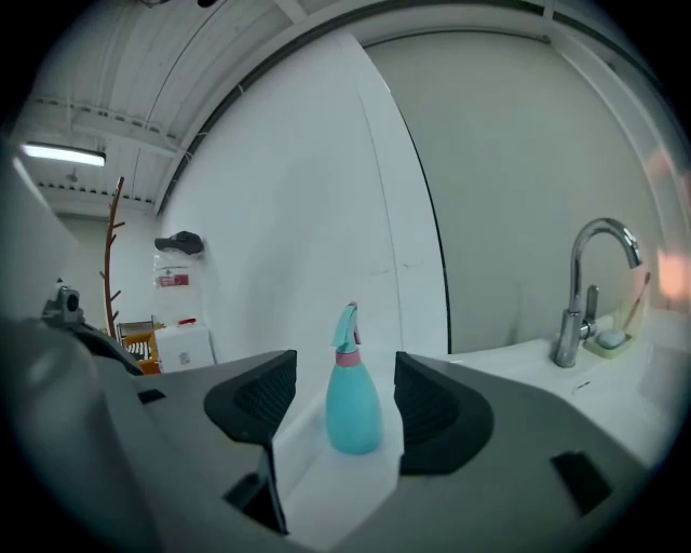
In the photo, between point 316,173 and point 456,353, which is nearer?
point 456,353

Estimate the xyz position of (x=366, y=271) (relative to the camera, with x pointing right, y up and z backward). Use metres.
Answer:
(0.046, 0.005, -0.373)

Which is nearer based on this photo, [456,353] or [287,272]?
[456,353]

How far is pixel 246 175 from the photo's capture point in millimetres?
601

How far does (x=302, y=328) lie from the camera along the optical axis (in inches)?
17.59

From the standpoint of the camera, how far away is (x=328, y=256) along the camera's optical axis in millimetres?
414

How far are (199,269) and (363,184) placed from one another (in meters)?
0.99

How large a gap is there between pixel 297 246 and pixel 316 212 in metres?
0.11

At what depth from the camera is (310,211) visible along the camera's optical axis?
44.3cm

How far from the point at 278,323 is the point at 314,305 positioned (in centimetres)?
16.4

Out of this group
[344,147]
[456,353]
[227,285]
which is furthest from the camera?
[227,285]

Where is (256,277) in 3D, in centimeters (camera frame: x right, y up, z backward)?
(-31.9, -1.2, -53.5)

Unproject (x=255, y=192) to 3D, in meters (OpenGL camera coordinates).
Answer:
(-0.362, 0.322, -0.560)

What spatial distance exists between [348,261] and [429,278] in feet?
0.61

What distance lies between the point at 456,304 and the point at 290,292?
0.43 m

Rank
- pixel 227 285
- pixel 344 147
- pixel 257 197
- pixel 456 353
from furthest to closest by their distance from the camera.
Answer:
pixel 227 285
pixel 257 197
pixel 344 147
pixel 456 353

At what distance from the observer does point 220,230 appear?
0.67 metres

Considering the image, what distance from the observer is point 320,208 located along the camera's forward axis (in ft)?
1.41

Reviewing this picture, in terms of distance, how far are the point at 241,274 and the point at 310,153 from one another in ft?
1.67

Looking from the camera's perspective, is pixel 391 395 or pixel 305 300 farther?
pixel 305 300

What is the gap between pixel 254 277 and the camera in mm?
540

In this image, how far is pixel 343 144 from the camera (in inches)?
15.94

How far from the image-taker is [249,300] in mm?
551
